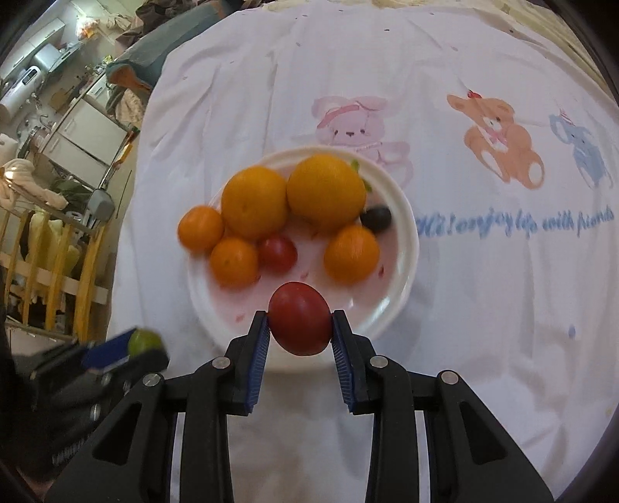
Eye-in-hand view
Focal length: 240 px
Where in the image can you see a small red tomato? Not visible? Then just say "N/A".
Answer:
(x=277, y=254)
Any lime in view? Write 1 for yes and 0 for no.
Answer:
1
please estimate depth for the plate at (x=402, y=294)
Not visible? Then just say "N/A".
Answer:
14.5 centimeters, roughly.
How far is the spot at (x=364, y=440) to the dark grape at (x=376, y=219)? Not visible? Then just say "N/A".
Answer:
That's roughly 16.7 centimeters.
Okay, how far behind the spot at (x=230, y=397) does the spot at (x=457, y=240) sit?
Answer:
Around 8.9 centimeters, I think.
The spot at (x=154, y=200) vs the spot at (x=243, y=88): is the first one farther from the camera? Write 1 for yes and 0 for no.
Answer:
0
